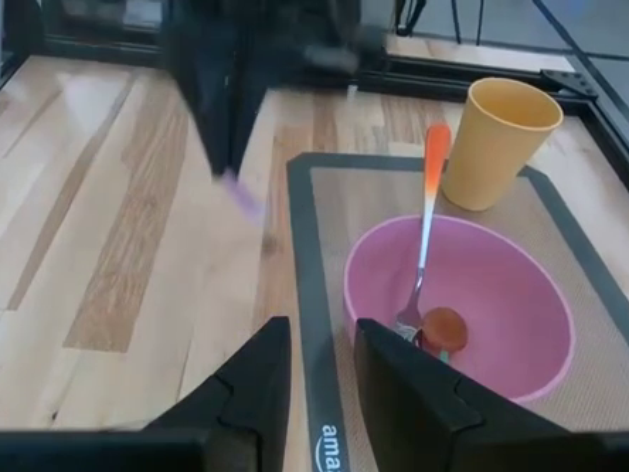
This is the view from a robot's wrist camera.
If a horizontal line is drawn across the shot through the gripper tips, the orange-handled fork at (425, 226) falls above it.
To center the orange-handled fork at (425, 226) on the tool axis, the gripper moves 9.6 centimetres to the right and 4.1 centimetres down.
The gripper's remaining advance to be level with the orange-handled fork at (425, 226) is 22.9 centimetres.
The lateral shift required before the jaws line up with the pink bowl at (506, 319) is 15.6 centimetres to the right.
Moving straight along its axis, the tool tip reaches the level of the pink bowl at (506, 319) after 20.6 centimetres.
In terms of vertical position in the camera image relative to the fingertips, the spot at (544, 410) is further down.
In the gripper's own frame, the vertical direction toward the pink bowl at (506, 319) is down.
